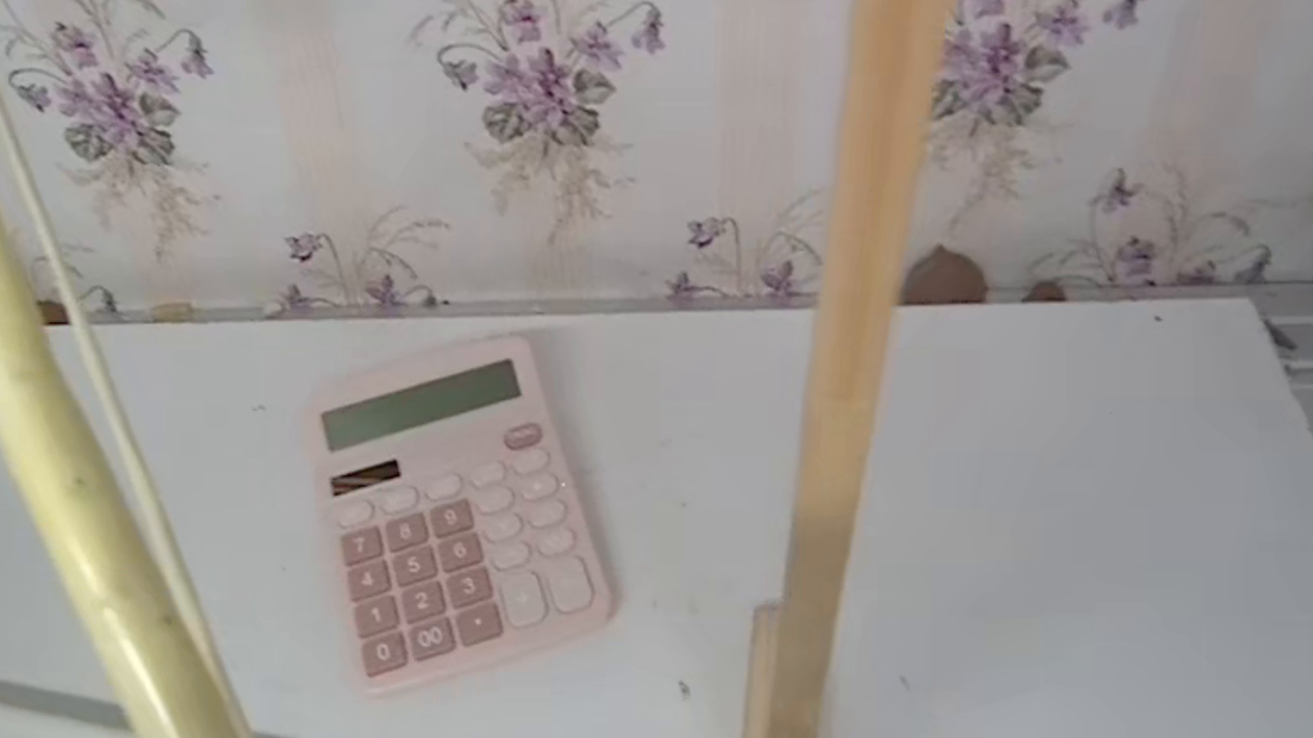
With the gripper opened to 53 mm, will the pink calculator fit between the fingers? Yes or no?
No
